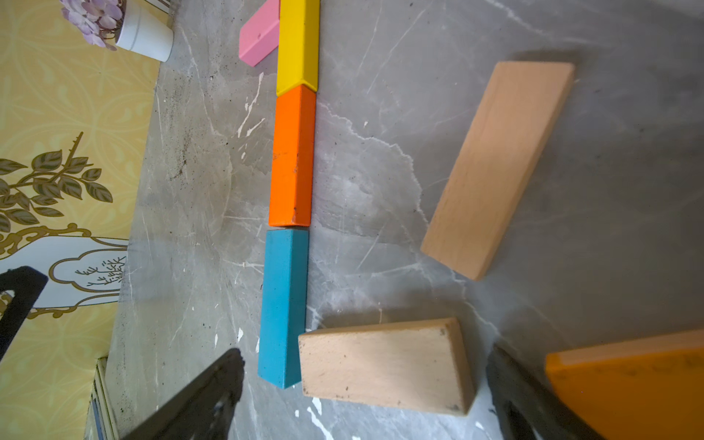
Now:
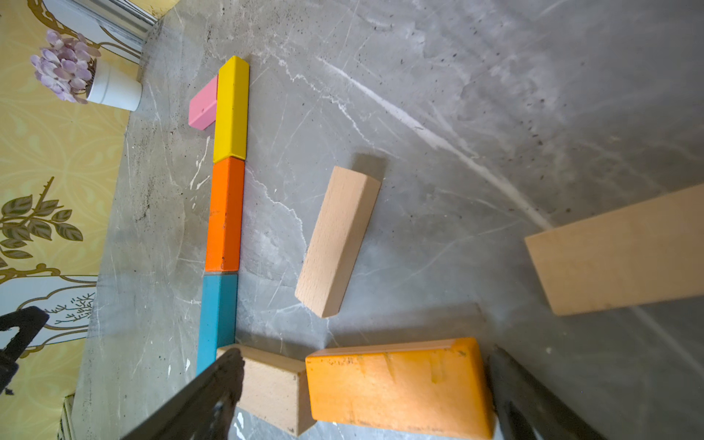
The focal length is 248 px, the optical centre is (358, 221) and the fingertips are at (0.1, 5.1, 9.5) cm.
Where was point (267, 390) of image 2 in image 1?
[387, 363]
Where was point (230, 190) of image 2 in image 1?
[302, 125]
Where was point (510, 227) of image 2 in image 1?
out of view
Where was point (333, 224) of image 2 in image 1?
[498, 145]
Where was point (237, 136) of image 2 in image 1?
[309, 60]
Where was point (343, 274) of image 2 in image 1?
[507, 220]
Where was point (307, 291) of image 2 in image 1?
[445, 244]
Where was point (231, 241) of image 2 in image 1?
[304, 189]
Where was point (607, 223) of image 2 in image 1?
out of view
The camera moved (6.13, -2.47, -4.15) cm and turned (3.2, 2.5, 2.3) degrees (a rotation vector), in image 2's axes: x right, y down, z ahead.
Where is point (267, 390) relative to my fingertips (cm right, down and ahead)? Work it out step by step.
Same point in image 1: (387, 363)
Lens distortion: small
Without the rotation = (387, 363) rotated by (-3.2, -2.5, -2.3) degrees = (383, 380)
Shift in x = 383 - 267 = 116 px
Pixels from centre = 383 - 358 = 25 px
Depth = (focal length * move right - pixels from centre * move ahead) / shift = (248 * 6.13 - 25 * (-4.15)) / 116 = (1520.24 - (-103.75)) / 116 = 1623.99 / 116 = 14.0 cm
Right of the camera ~ -5.2 cm
Down from the camera ~ 8.9 cm
Offset = (right, down, depth) - fingertips = (-5.2, 8.9, 14.0) - (0.1, 5.1, 9.5) = (-5.3, 3.8, 4.5) cm
Is that point where the fingertips would close? no
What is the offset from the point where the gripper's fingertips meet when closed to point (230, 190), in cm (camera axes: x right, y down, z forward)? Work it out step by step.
Same point in image 1: (302, 125)
Lens distortion: small
Without the rotation = (302, 125) rotated by (-3.2, -2.5, -2.3) degrees = (288, 142)
Shift in x = 288 - 230 = 58 px
Pixels from centre = 288 - 358 = -70 px
Depth = (focal length * move right - pixels from centre * move ahead) / shift = (248 * 6.13 - (-70) * (-4.15)) / 58 = (1520.24 - 290.5) / 58 = 1229.74 / 58 = 21.2 cm
Right of the camera ~ -11.0 cm
Down from the camera ~ -2.5 cm
Offset = (right, down, depth) - fingertips = (-11.0, -2.5, 21.2) - (0.1, 5.1, 9.5) = (-11.1, -7.6, 11.7) cm
Is that point where the fingertips would close? no
